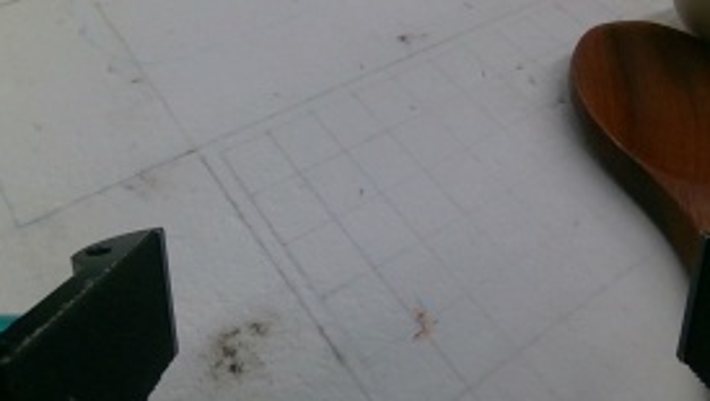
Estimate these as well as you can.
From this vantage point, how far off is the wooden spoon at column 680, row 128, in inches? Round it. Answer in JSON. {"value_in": 8}
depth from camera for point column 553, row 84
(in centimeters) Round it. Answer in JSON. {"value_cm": 24}
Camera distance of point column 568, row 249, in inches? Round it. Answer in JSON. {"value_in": 7}
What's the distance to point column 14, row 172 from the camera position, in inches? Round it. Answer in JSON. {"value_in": 8}
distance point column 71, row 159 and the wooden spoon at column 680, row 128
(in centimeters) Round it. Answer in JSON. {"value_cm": 23}
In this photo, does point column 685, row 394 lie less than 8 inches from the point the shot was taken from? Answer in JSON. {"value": true}
